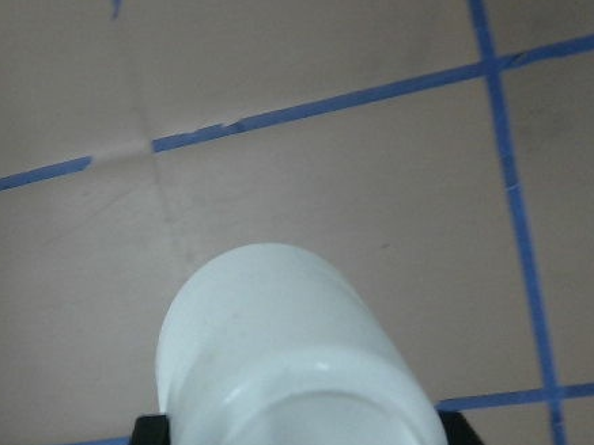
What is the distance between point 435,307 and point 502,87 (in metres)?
0.16

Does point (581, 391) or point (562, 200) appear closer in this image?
point (562, 200)

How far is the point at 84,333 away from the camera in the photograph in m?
0.52

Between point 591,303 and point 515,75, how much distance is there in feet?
0.56

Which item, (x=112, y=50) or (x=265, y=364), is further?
(x=112, y=50)

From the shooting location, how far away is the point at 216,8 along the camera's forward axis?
44.5 cm

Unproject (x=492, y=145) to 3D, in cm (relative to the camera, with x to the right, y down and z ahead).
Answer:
(13.4, -5.3, 44.4)

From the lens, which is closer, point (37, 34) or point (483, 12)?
point (483, 12)

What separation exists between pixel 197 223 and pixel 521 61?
25.5 centimetres

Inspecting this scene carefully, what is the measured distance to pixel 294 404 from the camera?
0.13 meters

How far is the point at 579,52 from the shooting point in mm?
423

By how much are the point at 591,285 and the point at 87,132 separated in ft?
1.27

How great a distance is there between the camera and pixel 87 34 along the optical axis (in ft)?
1.51

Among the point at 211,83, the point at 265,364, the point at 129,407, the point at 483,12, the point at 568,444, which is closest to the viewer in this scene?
the point at 265,364

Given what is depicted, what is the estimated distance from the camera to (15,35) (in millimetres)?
469

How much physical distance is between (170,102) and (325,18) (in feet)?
0.42

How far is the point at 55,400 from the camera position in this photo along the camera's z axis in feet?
1.77

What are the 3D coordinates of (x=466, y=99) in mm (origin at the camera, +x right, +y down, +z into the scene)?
(115, -84, 439)

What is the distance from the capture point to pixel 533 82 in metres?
0.43

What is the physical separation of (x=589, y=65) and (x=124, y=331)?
1.297 feet

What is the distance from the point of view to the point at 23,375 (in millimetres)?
539

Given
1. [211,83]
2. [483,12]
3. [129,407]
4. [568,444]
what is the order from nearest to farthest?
[483,12], [211,83], [568,444], [129,407]

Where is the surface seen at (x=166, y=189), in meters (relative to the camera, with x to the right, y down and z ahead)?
(-0.101, -0.026, 0.482)
